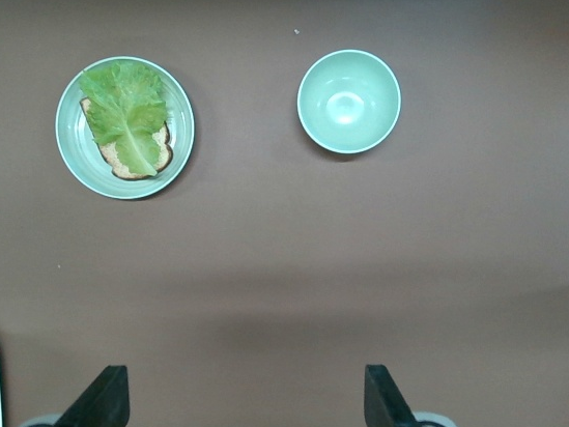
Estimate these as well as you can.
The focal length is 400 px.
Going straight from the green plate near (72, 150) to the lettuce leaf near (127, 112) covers 10.4 centimetres.
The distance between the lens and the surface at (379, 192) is 58.9 centimetres.
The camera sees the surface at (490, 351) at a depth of 60.0 centimetres.
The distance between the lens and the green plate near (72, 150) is 56.9 centimetres.
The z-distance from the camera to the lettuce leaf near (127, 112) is 54.9 centimetres.
